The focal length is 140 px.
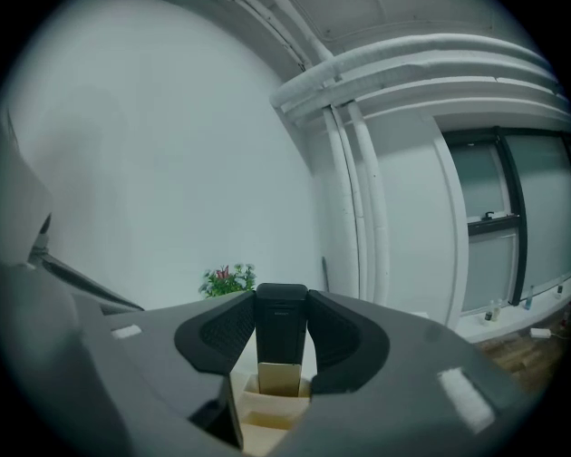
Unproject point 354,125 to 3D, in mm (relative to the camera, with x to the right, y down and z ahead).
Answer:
(490, -720, 762)

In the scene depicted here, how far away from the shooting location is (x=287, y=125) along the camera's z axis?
3.056 ft

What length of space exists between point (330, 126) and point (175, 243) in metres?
1.163

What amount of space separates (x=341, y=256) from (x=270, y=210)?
699 millimetres

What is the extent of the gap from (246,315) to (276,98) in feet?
3.920

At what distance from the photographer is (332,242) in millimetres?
1088

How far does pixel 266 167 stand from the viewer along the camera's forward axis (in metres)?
0.692

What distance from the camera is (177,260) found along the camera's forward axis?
0.338 m

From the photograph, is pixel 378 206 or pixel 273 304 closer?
pixel 273 304

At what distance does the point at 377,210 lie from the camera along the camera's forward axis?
71.5cm

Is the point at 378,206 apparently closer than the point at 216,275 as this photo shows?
No

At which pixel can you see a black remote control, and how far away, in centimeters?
[280, 334], 8.9 centimeters

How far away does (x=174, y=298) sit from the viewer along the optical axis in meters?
0.313

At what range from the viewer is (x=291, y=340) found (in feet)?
0.292

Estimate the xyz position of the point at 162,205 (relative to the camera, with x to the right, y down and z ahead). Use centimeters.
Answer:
(-35.6, -6.5, 31.4)

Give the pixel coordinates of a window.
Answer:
(501,222)

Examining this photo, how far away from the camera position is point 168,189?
1.072 feet

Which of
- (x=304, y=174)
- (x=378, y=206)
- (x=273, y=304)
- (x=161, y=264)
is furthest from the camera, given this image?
(x=304, y=174)

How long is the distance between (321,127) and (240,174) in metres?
1.025
